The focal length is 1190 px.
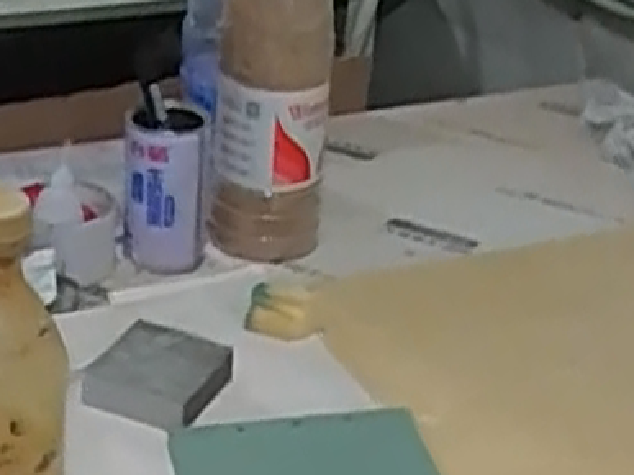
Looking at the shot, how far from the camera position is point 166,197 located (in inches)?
35.84

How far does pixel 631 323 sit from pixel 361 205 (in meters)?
0.316

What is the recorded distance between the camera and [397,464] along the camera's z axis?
0.741 meters

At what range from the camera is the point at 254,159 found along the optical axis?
0.942 m

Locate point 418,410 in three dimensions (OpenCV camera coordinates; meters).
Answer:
(0.065, 0.110, 0.762)

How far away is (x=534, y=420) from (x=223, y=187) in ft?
1.038

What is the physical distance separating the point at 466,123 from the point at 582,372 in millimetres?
537

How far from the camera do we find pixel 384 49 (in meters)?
1.984

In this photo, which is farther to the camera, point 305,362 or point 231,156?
point 231,156

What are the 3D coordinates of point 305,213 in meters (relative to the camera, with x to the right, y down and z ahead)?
(-0.010, -0.020, 0.981)

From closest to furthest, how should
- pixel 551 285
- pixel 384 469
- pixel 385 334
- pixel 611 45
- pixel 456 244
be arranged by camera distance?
pixel 384 469, pixel 385 334, pixel 551 285, pixel 456 244, pixel 611 45

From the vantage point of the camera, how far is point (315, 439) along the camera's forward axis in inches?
28.66

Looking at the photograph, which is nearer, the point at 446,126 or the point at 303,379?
the point at 303,379

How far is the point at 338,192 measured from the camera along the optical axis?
3.802 feet

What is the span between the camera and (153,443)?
2.298 feet

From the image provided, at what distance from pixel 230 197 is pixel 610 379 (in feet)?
1.076

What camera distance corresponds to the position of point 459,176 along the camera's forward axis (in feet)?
3.858

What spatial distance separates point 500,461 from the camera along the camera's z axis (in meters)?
0.739

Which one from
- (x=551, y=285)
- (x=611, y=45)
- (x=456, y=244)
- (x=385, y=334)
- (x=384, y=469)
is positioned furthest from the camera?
(x=611, y=45)

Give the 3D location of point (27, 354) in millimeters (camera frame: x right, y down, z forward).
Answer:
(-128, 52, 523)

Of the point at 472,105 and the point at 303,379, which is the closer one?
the point at 303,379

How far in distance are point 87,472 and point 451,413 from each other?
23.4 centimetres

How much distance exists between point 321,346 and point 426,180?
389 mm
